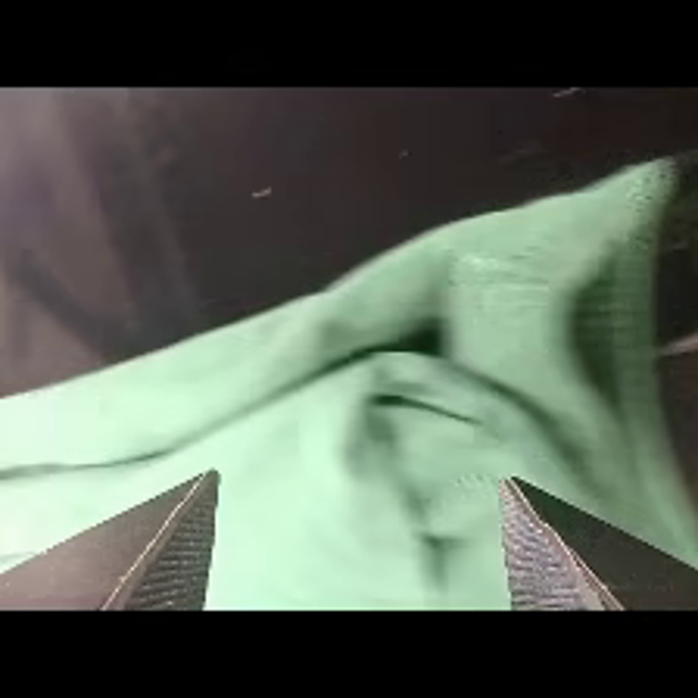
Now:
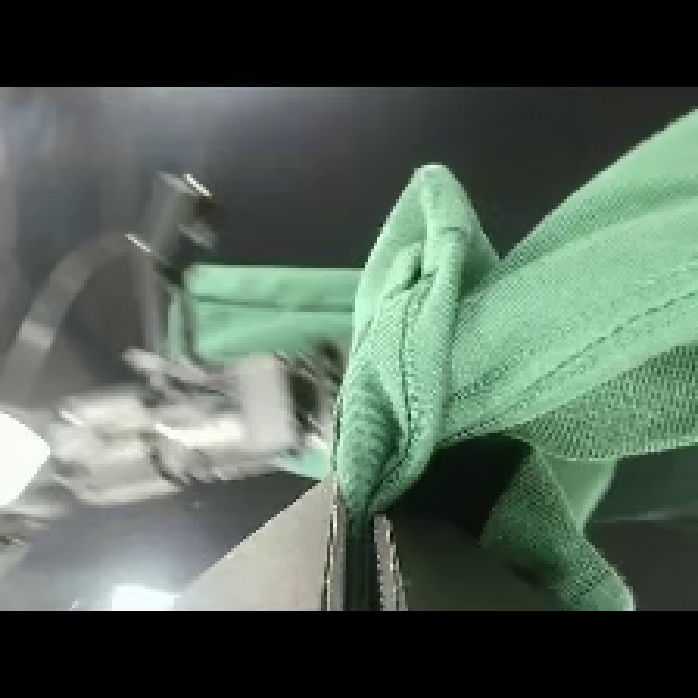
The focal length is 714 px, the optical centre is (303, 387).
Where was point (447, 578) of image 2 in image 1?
on the gripper
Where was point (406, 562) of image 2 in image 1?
on the gripper
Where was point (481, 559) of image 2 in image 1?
on the gripper
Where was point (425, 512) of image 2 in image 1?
on the gripper
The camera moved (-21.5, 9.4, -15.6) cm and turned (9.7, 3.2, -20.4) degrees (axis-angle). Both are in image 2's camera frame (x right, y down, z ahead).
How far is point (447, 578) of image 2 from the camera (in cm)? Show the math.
In image 1: it moves with the camera, so can't triangulate
Depth ≈ 10.9 cm
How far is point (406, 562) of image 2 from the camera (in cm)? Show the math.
In image 1: it moves with the camera, so can't triangulate
Depth ≈ 12.0 cm
